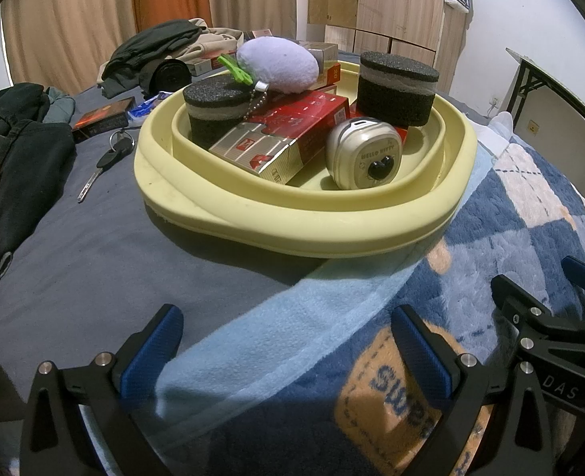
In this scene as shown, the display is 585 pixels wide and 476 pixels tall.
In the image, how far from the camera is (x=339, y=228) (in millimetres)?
78

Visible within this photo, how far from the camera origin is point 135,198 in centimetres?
13.1

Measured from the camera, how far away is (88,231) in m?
0.115

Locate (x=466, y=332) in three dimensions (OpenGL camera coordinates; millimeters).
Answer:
(75, -41, -80)

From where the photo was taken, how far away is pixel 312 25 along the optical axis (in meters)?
1.349

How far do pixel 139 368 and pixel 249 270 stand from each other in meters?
0.062

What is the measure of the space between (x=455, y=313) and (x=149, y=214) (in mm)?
164

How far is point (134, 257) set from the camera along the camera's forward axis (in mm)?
108

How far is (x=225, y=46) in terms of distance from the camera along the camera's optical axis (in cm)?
27.6

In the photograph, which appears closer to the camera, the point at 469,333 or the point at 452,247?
the point at 469,333

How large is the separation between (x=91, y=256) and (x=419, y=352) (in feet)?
0.540

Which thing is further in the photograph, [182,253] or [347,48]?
[347,48]

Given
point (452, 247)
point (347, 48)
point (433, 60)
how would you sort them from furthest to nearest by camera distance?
point (347, 48) → point (433, 60) → point (452, 247)

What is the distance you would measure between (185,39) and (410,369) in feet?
1.334

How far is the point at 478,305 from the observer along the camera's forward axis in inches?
3.42

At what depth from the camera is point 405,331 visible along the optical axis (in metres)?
0.082

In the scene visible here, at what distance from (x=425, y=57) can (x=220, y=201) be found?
5.410 feet

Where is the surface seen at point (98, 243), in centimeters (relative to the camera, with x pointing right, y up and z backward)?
(-11.3, -0.4, -11.1)

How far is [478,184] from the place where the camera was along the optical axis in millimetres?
132

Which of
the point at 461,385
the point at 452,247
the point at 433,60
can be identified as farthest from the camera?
the point at 433,60

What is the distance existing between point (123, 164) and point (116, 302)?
11.7cm

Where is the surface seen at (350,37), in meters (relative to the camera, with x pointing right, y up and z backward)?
(0.422, 1.417, -1.274)

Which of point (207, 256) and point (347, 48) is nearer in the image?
point (207, 256)
